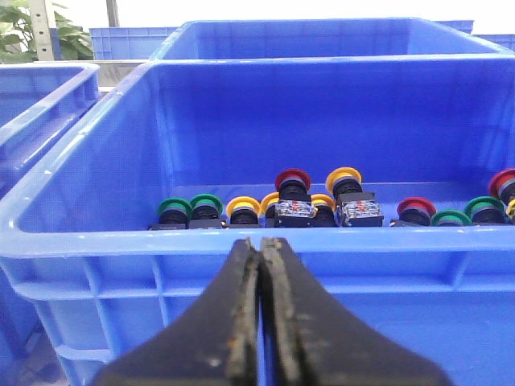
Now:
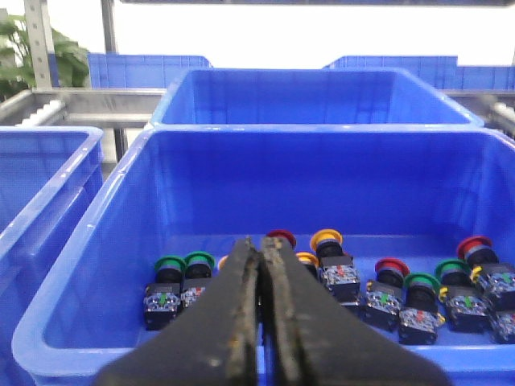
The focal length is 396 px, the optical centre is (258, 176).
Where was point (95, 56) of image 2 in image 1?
[98, 30]
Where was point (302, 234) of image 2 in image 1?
[316, 183]
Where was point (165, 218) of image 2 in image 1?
[169, 164]
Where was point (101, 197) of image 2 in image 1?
[94, 112]
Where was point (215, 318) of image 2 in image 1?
on the gripper
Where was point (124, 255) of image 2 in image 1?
[122, 182]
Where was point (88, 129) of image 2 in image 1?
[84, 64]
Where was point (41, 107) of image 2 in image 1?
hidden
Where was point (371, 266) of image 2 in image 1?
[392, 210]
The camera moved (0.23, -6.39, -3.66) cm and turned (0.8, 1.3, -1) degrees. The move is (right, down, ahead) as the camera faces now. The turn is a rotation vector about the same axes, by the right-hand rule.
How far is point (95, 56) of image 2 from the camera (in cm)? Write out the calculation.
Same point in image 1: (98, 30)
Lens distortion: small
Without the rotation = (98, 30) rotated by (-0.8, -1.3, 1) degrees = (91, 32)
Parallax in y = 32 - 56 = -24 px
Pixels from centre = 32 - 176 = -144 px
Depth = (focal length * move down - pixels from centre * move ahead) / parallax = (396 * (-6.39) - (-144) * (-3.66)) / (-24) = (-2530.44 - 527.04) / (-24) = -3057.48 / (-24) = 127.4 cm
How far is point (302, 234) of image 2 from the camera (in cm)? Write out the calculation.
Same point in image 1: (316, 183)
Lens distortion: small
Without the rotation = (316, 183) rotated by (-0.8, -1.3, 1) degrees = (307, 189)
Parallax in y = 189 - 234 = -45 px
Pixels from centre = 189 - 176 = 13 px
Depth = (focal length * move down - pixels from centre * move ahead) / parallax = (396 * (-6.39) - 13 * (-3.66)) / (-45) = (-2530.44 - (-47.58)) / (-45) = -2482.86 / (-45) = 55.2 cm
